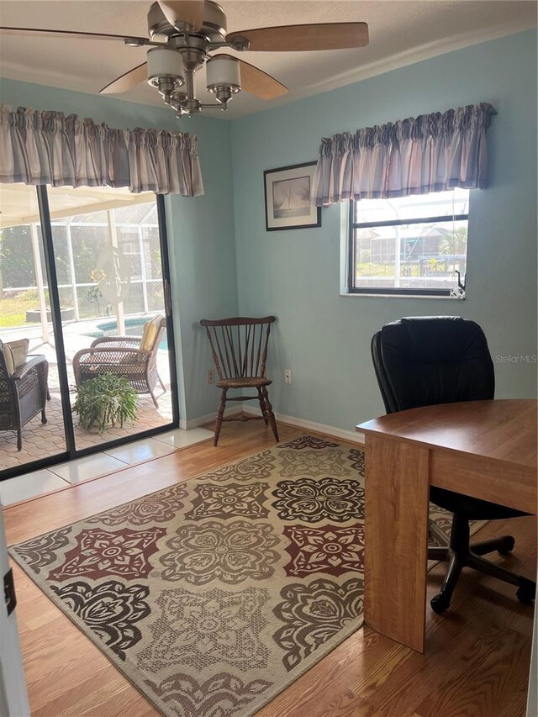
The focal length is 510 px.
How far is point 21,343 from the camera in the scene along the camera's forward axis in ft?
11.3

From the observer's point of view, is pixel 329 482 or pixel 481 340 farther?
pixel 329 482

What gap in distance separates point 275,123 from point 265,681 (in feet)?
11.9

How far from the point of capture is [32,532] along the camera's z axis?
8.90 feet

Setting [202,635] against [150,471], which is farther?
[150,471]

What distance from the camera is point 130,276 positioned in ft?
12.7

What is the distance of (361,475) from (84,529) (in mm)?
1663

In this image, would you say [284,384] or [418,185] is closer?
[418,185]

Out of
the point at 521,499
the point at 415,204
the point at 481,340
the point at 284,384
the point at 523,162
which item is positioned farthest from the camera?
the point at 284,384

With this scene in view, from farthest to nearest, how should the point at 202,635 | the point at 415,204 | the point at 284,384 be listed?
the point at 284,384, the point at 415,204, the point at 202,635

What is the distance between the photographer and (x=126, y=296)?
3877 mm

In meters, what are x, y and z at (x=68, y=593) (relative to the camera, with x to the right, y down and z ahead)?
(-0.86, 1.01, 2.20)

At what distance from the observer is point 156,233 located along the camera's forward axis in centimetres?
403

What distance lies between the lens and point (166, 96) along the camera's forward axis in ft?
6.27

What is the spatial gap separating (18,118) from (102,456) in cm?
225

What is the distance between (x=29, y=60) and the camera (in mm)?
2854

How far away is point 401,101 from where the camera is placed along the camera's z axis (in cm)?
319

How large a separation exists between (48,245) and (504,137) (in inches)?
112

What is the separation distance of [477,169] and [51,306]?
2768 millimetres

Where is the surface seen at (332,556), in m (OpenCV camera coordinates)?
(0.30, 0.92, 2.40)

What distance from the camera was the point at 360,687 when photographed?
5.50 feet

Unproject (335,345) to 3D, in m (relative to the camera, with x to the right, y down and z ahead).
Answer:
(0.50, -0.10, 3.85)

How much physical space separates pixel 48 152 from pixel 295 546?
272cm
